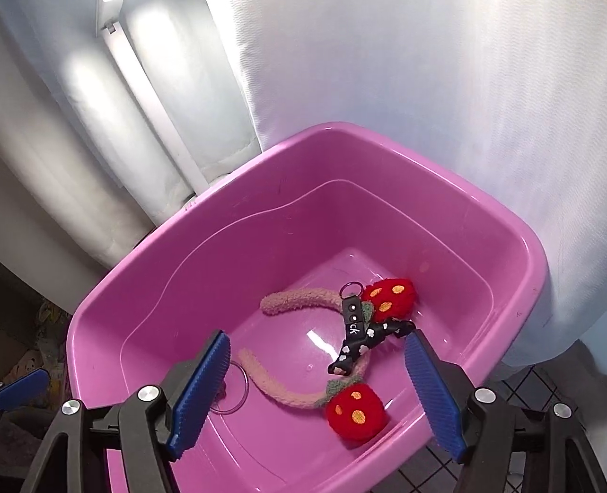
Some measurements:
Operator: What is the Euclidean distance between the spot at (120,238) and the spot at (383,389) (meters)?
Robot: about 0.533 meters
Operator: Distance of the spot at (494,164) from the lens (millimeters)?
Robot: about 166 millimeters
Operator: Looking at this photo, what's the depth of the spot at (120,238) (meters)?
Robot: about 0.499 meters
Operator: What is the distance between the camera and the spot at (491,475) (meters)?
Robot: about 0.039 meters
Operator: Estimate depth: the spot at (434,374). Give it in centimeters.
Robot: about 8.1 centimeters
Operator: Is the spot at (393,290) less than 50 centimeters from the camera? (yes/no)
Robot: yes
